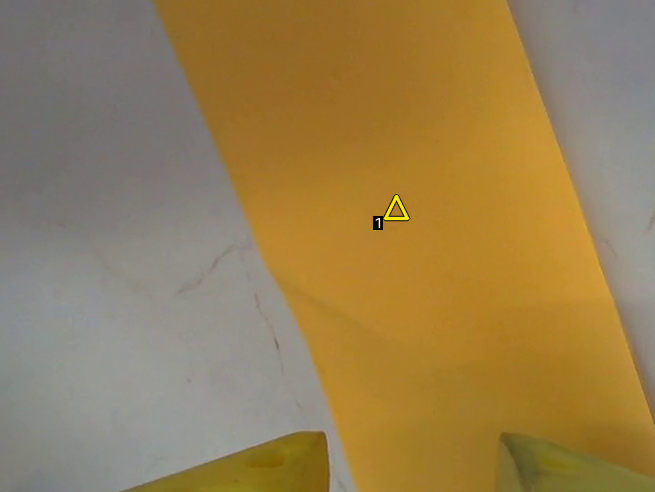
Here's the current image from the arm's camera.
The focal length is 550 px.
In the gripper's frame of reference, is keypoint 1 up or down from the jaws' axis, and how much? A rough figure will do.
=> up by 18 millimetres
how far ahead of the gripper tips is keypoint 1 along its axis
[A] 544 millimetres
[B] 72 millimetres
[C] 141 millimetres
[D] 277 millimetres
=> B
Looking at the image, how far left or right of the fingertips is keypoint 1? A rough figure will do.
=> left by 5 millimetres
